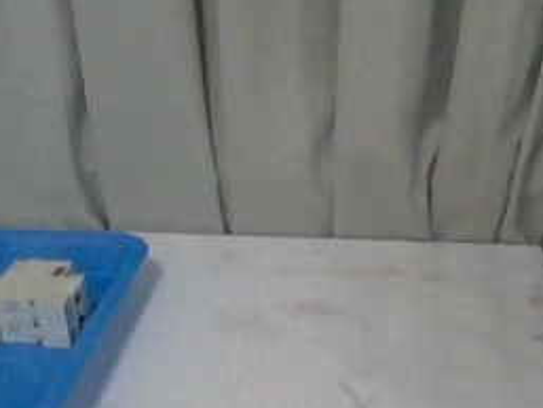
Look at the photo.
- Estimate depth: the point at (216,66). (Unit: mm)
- 678 mm.
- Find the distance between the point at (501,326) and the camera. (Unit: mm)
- 610 mm.
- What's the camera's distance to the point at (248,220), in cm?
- 74.9 cm.
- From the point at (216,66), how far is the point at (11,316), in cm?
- 24.4 cm.
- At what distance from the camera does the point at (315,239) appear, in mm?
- 748 mm.
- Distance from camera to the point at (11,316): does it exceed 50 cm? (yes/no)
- Yes.
